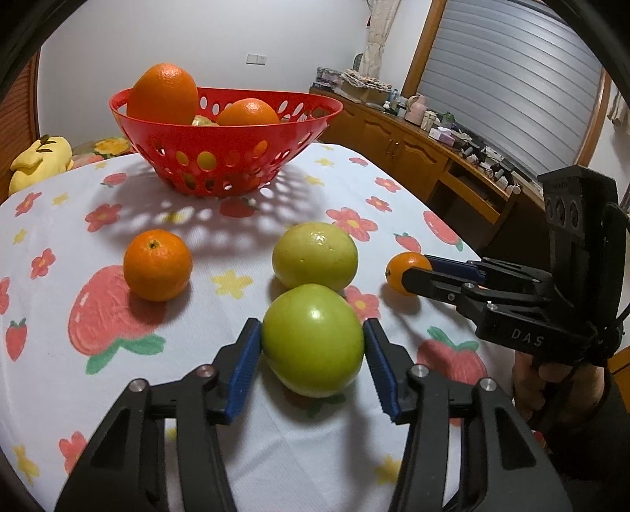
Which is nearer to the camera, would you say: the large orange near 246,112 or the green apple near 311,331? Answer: The nearer one is the green apple.
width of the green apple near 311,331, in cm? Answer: roughly 4.6 cm
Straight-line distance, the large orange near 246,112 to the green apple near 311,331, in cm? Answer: I get 23.9 cm.
